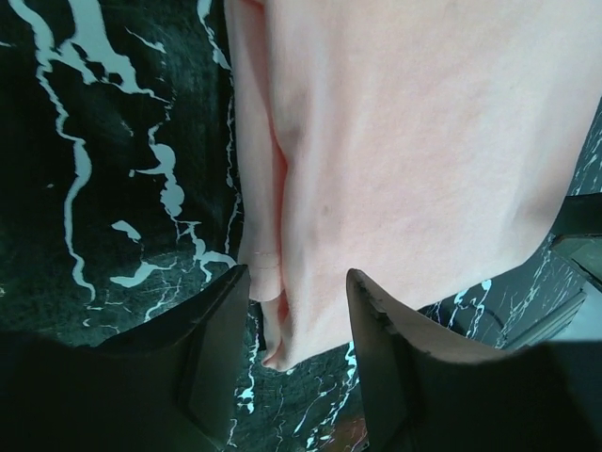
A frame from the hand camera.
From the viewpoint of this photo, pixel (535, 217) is 10 inches away.
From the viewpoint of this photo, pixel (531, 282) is 18 inches away.
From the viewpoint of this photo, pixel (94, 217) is 5 inches away.
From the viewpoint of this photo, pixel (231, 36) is 5 inches away.
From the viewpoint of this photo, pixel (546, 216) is 11 inches away.
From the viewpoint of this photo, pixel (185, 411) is 3 inches away.
